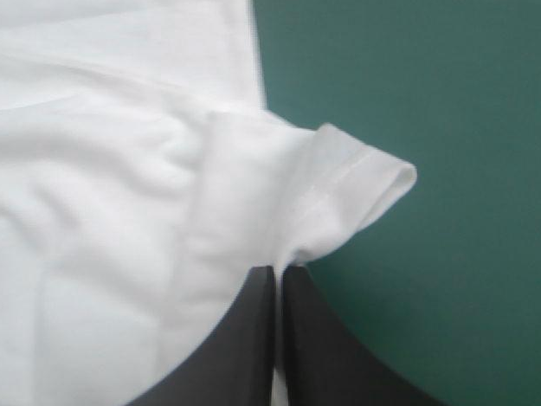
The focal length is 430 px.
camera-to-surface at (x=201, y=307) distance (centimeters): 18.1
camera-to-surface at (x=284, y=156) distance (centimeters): 18.9
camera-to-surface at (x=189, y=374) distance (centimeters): 7.1
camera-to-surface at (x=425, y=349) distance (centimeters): 18.3
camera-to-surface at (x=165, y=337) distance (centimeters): 18.0
